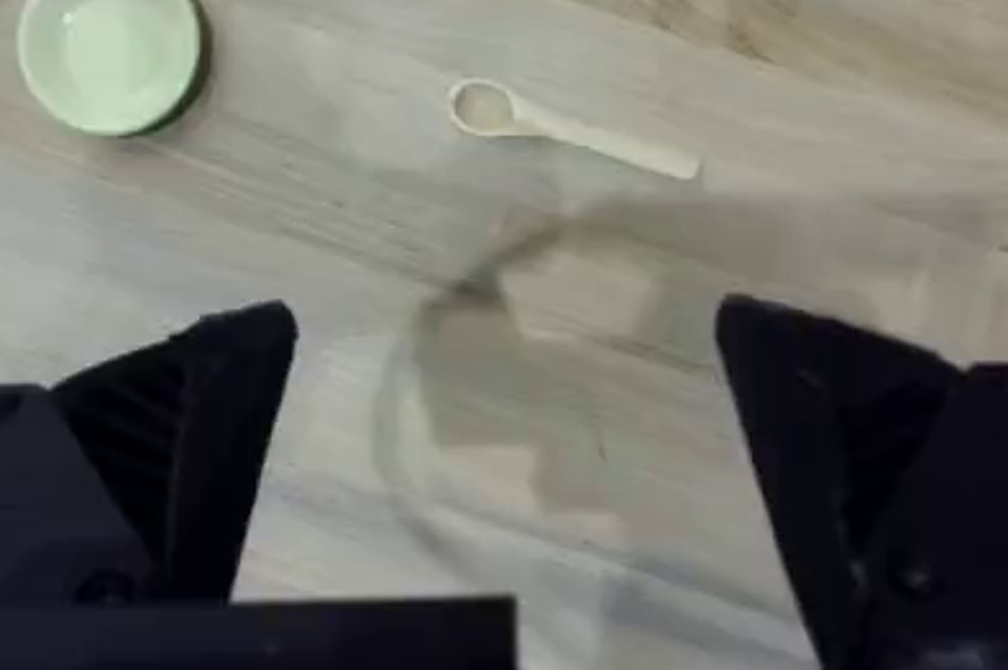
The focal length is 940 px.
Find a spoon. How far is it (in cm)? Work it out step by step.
Location: (495, 113)
Edges: (451, 98), (692, 178)
Apparent size = sqrt((692 - 451)^2 + (178 - 98)^2) = 254 px
Actual size: about 10.9 cm
Depth = focal length * actual size / apparent size = 940 * 10.9 / 254 = 40.3 cm
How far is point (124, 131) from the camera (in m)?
0.402
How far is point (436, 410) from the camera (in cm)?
40.9
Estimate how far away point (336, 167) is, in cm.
40.9
